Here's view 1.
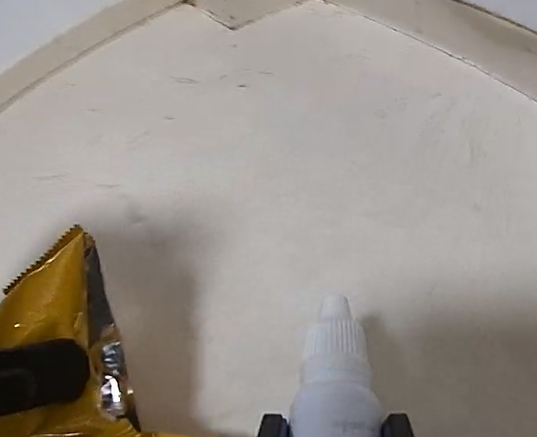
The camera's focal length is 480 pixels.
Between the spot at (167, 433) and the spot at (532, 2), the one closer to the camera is the spot at (167, 433).
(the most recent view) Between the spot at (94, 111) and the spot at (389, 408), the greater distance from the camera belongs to the spot at (94, 111).
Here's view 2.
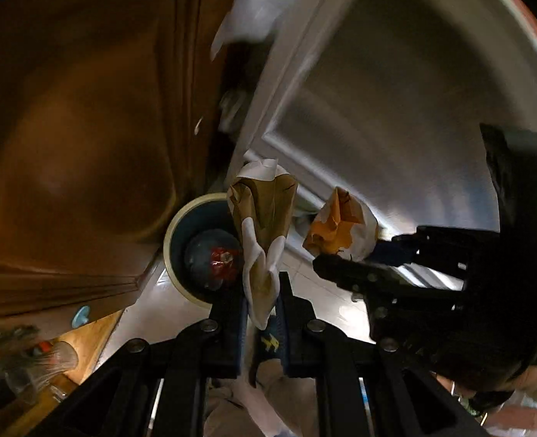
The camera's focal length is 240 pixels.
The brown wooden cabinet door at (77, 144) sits eleven centimetres from the camera.
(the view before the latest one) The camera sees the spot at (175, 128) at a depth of thirty-one centimetres.
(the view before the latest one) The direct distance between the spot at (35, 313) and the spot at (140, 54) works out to thirty-five centimetres.
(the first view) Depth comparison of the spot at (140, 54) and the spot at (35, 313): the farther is the spot at (140, 54).
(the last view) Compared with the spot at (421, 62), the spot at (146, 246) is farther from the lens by twenty-eight centimetres.
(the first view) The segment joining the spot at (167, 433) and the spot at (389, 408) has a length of eight centimetres.
